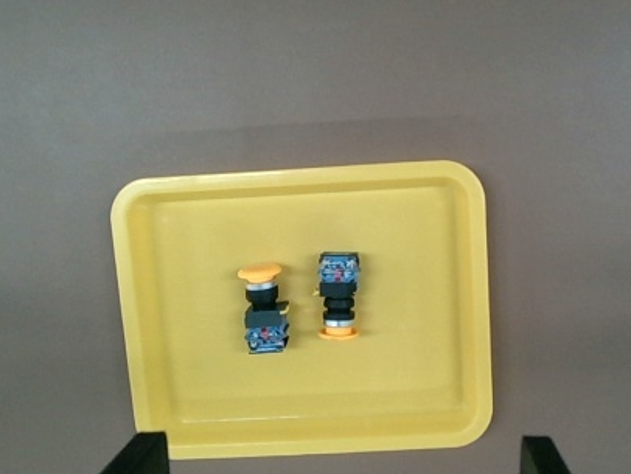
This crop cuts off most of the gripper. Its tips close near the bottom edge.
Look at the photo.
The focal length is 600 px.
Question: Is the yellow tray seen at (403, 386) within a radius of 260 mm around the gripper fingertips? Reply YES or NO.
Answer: NO

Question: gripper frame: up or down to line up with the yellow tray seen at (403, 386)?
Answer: down

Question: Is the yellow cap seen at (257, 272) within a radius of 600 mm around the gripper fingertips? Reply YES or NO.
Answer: YES

